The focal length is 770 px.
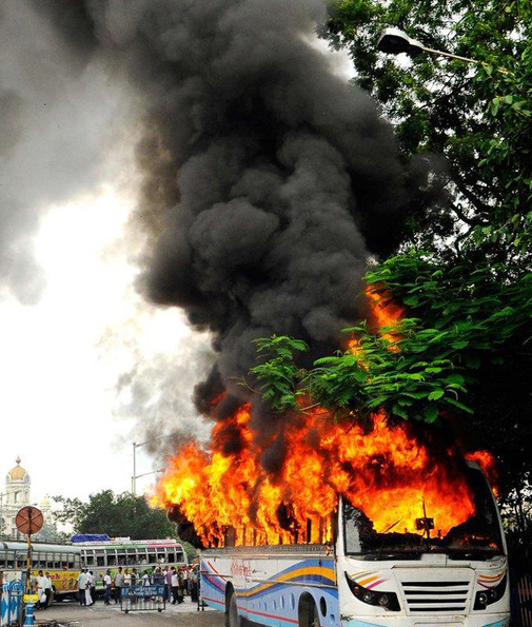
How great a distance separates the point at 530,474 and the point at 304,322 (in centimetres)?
627

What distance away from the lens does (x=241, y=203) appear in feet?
51.6

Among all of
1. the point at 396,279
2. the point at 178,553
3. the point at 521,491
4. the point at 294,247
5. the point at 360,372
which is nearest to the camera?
the point at 360,372

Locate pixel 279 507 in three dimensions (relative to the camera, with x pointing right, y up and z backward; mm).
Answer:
(223, -3179, -12678)

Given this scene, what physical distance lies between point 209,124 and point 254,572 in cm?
985

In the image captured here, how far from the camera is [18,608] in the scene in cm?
1648

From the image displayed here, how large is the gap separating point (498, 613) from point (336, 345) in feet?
17.3

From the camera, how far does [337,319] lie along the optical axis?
45.0 ft

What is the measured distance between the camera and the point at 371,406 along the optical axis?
10.1m

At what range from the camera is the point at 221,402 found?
628 inches

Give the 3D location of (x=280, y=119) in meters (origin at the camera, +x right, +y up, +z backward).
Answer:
(0.32, 4.29, -17.09)

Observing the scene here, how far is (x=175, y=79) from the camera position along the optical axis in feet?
60.4

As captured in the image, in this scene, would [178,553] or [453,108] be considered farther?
[178,553]

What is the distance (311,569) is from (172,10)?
13.0 m

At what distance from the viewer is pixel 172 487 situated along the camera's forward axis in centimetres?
1830

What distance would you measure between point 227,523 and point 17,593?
4792 mm

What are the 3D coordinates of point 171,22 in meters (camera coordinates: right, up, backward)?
(-2.20, 6.74, -17.81)

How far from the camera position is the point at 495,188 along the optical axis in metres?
13.8

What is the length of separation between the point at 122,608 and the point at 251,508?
14.5 m

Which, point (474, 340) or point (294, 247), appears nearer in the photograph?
point (474, 340)

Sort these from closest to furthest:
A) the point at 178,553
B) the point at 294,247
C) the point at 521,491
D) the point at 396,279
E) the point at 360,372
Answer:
1. the point at 360,372
2. the point at 396,279
3. the point at 294,247
4. the point at 521,491
5. the point at 178,553

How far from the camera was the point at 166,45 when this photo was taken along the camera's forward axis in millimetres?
17902
